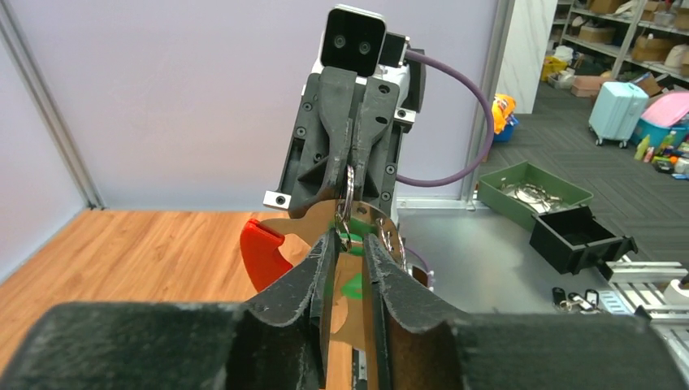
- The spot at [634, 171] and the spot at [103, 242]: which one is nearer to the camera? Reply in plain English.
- That would be the spot at [103, 242].
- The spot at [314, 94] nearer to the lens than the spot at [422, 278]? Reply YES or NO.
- YES
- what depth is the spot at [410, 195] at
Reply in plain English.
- Estimated at 0.942 m.
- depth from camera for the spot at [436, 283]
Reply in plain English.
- Depth: 0.696 m.
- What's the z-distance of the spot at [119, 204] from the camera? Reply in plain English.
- Around 0.981 m.
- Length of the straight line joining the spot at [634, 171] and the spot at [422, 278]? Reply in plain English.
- approx 3.029 m
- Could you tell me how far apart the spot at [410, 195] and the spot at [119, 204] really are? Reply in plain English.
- About 0.814 m apart.
